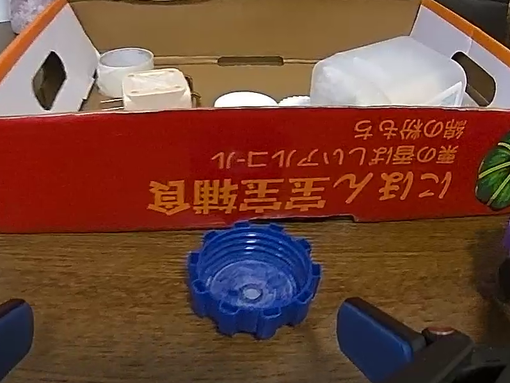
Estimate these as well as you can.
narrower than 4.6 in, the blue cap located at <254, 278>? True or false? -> true
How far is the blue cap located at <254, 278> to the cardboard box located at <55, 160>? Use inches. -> 4.1
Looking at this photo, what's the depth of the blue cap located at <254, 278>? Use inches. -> 7.8
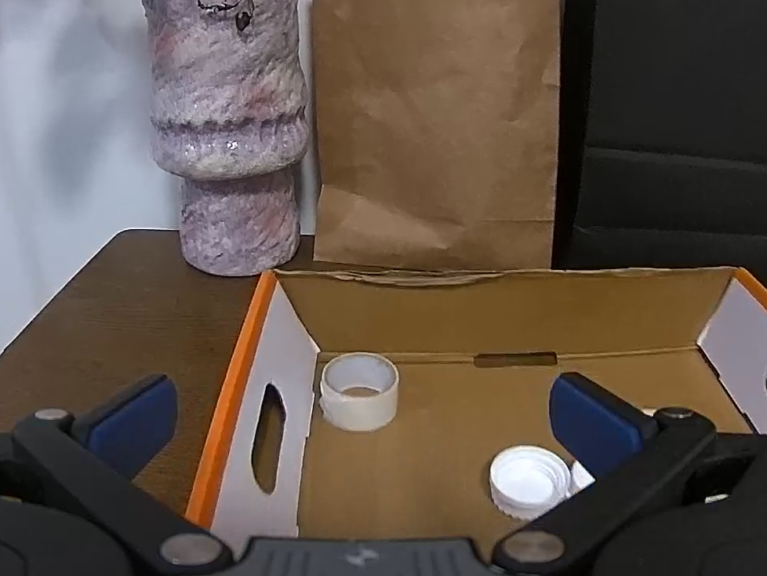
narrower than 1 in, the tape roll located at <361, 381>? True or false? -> false
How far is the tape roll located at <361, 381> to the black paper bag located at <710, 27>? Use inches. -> 14.2
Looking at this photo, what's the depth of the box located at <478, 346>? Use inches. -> 15.2
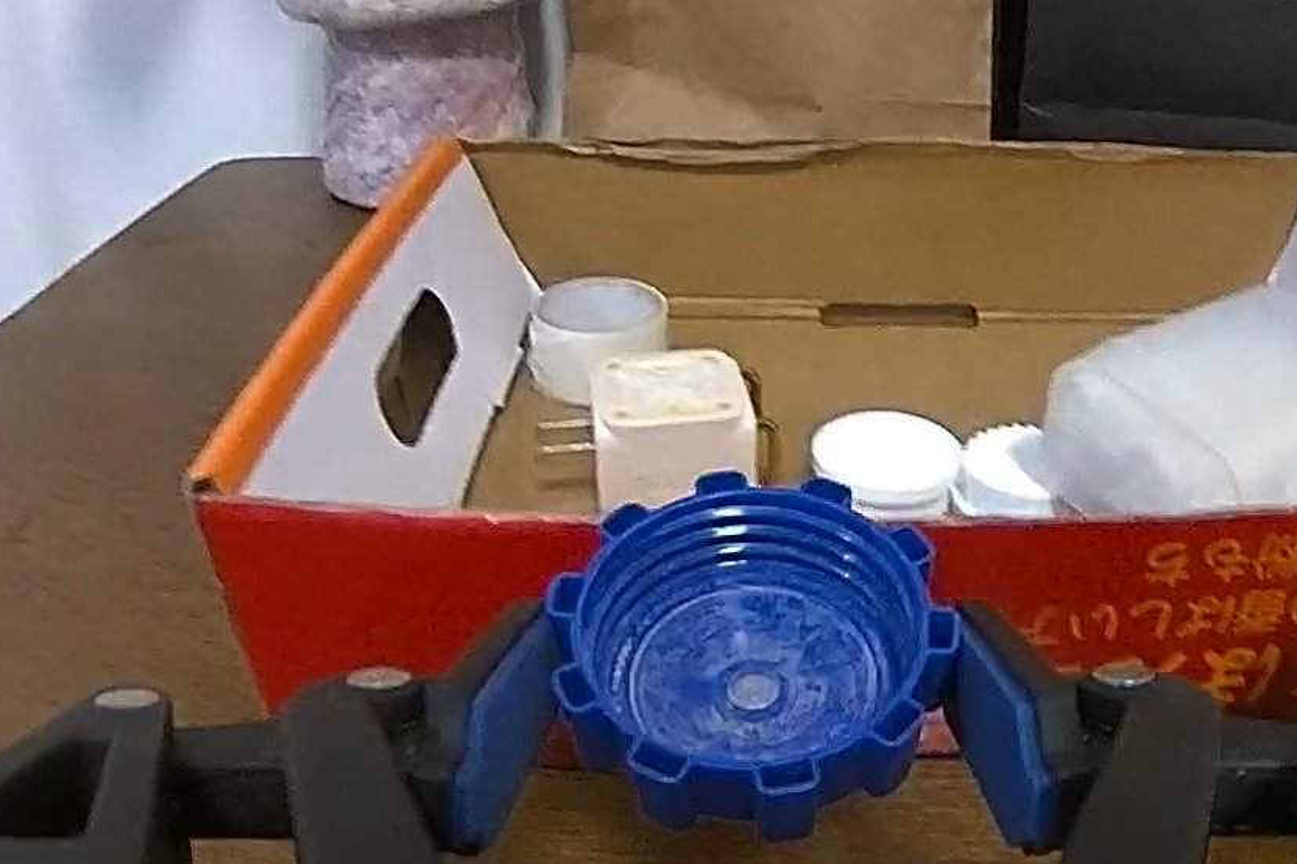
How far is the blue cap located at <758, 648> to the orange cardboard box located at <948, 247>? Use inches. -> 11.5
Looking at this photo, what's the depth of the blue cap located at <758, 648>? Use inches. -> 6.0
